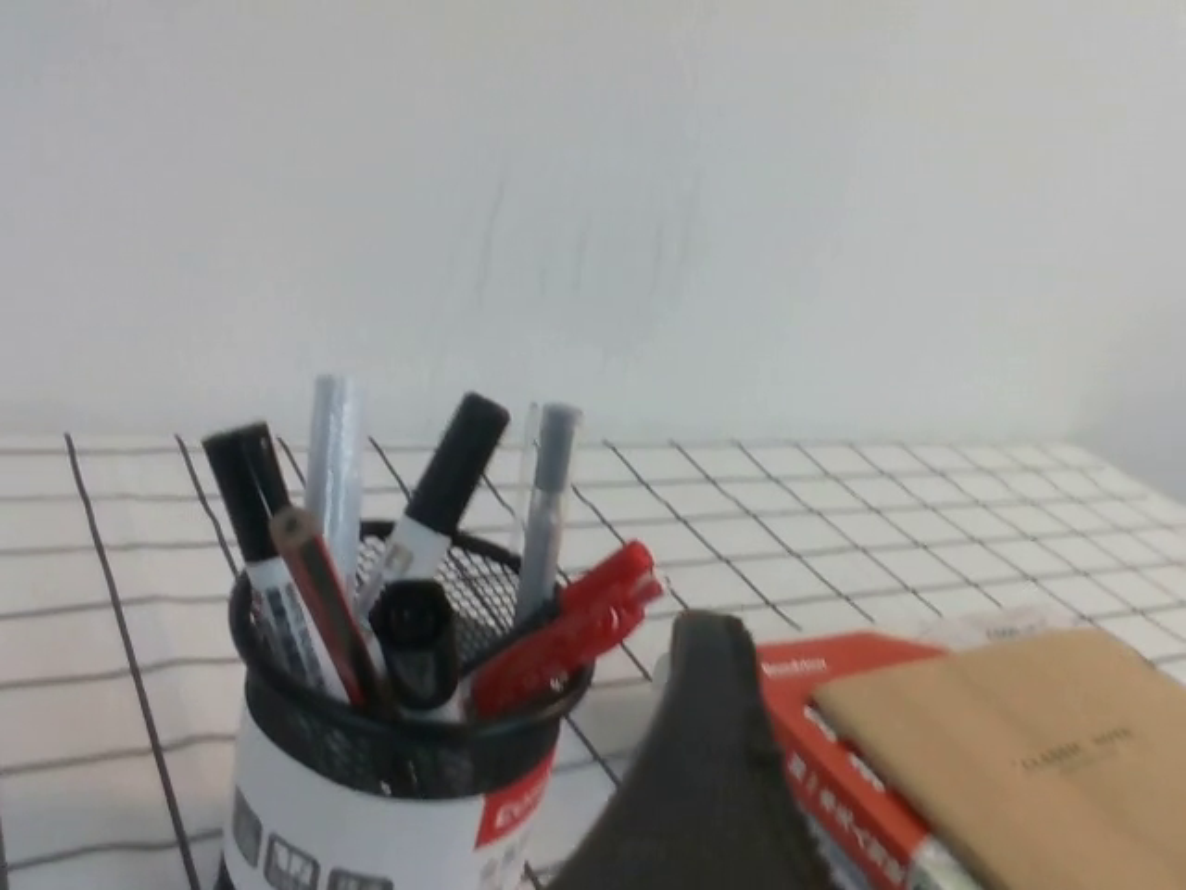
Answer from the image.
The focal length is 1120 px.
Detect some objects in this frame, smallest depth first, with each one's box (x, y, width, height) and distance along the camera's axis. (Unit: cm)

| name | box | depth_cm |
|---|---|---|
| black capped marker | [371, 580, 92, 141] | 22.7 |
| black mesh pen holder | [217, 534, 376, 356] | 25.4 |
| black capped marker | [202, 423, 145, 278] | 26.4 |
| red marker | [471, 541, 192, 177] | 27.1 |
| gray pen | [515, 402, 67, 221] | 30.1 |
| black capped marker | [356, 393, 154, 223] | 30.6 |
| red box | [758, 632, 219, 258] | 33.4 |
| brown cardboard notebook | [815, 629, 371, 261] | 36.4 |

